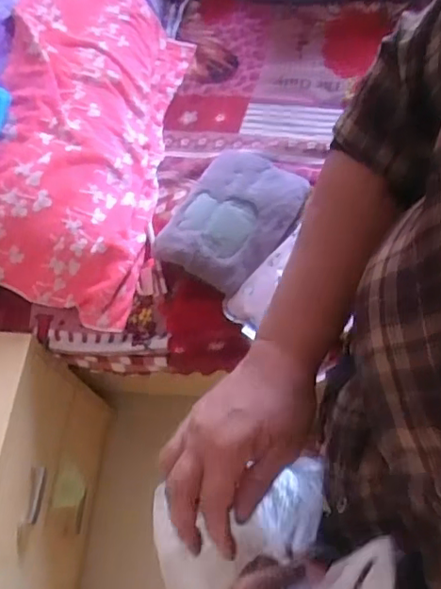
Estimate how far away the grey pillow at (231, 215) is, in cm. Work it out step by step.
Opposite edges: (276, 165), (192, 276)
True size ≈ 23.2 cm
Size in the image = √((276 − 192)² + (276 − 165)²) = 139 px
Focal length ≈ 570 px
Distance from the camera = focal length × true size / size in the image = 570 × 23.2 / 139 = 95.1 cm
